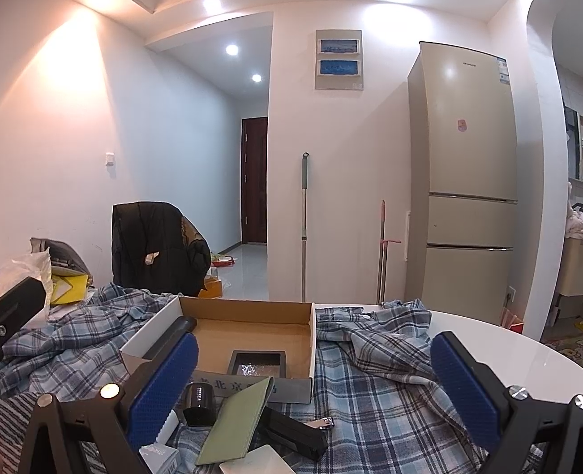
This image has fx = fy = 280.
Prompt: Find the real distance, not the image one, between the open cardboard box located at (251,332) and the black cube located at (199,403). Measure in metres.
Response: 0.193 metres

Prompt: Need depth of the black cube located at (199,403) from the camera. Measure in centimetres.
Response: 22.4 centimetres

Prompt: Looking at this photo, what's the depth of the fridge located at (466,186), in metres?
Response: 1.126 metres

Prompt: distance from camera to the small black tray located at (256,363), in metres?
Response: 0.322 metres

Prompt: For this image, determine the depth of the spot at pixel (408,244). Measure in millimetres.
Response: 1667 millimetres

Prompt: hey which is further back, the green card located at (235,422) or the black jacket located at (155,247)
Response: the black jacket

